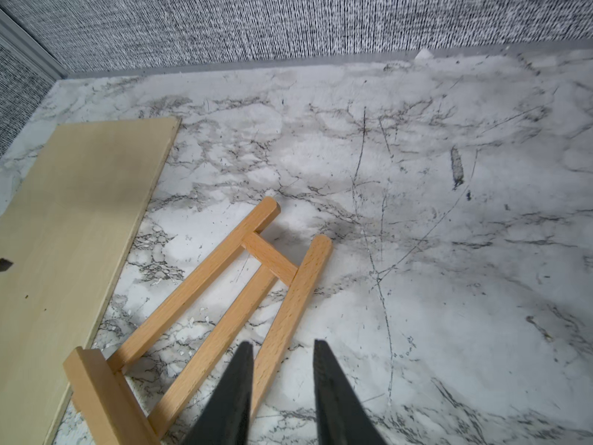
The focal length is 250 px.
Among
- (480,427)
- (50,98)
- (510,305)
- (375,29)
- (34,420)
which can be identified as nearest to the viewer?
(480,427)

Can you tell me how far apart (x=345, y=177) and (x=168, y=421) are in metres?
0.284

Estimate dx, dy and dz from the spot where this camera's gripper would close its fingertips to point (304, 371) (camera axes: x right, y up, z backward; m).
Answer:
(0.011, -0.075, -0.130)

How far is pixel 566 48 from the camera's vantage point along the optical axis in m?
0.283

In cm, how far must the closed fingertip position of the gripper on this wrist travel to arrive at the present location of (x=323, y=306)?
15.2

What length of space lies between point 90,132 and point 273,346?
1.691ft

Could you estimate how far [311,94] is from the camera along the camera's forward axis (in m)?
0.348

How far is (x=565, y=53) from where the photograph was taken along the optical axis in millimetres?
280

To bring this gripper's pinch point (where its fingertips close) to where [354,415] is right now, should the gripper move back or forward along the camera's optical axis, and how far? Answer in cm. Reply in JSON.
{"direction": "back", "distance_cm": 3.4}

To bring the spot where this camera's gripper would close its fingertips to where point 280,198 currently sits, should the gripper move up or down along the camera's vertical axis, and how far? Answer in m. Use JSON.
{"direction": "up", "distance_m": 0.075}

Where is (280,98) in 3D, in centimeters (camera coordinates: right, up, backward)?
(-2.4, 17.1, -36.1)

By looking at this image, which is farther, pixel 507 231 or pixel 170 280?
pixel 170 280

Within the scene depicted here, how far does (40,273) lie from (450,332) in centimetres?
51.4

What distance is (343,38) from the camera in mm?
364

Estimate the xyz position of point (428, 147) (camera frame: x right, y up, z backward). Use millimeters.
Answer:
(143, 77, -277)

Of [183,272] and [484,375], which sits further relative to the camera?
[183,272]

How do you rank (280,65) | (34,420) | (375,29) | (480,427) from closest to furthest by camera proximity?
(480,427) → (34,420) → (375,29) → (280,65)

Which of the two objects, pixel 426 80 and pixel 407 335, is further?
pixel 426 80

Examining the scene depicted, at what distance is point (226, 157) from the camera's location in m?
0.343

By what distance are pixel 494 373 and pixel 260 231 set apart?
0.722 ft

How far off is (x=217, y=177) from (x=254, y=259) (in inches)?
4.94

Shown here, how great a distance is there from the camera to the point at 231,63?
1.379 feet

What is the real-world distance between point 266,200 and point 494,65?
11.83 inches

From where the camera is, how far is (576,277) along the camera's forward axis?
8.20 inches

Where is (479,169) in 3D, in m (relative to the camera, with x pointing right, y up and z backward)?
(0.181, 0.049, -0.256)

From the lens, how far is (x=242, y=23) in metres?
0.365

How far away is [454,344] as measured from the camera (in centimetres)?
20.9
